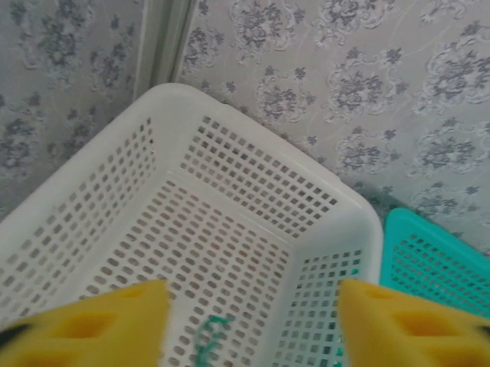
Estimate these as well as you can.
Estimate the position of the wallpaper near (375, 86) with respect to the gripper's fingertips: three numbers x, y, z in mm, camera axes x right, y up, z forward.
[121, 129, 194]
